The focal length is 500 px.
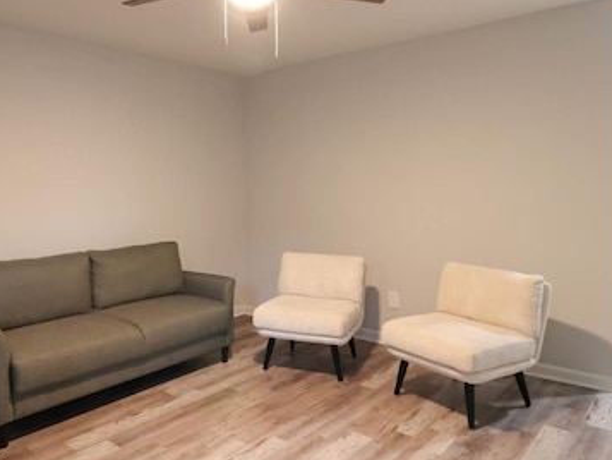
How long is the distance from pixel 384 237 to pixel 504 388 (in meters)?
1.44

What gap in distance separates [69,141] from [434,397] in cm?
314

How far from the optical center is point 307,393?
10.8 feet

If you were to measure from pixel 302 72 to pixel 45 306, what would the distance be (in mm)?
3049

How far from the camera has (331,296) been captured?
3.93 metres

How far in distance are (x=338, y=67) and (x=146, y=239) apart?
7.51 ft

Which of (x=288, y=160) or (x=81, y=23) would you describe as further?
(x=288, y=160)

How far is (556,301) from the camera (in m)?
3.61

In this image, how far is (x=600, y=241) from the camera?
3421 millimetres

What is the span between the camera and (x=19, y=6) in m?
2.82

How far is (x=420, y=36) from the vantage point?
3968 mm

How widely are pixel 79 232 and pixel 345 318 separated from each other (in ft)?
6.97

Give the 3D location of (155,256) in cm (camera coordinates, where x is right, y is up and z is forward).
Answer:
(-123, -21, 389)

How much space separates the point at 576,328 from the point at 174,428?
8.76ft

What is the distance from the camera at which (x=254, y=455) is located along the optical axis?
254cm

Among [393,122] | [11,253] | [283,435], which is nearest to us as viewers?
[283,435]

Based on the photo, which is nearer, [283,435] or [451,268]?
[283,435]

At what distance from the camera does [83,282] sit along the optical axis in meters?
3.35

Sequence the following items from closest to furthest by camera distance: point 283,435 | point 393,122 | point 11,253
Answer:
point 283,435, point 11,253, point 393,122

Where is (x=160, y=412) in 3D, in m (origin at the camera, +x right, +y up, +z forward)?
(-0.89, -1.10, 2.96)

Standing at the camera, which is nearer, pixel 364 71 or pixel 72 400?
pixel 72 400

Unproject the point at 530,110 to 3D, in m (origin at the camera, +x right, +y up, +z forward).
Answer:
(1.51, 0.82, 3.59)

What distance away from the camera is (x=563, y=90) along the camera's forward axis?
3464 millimetres
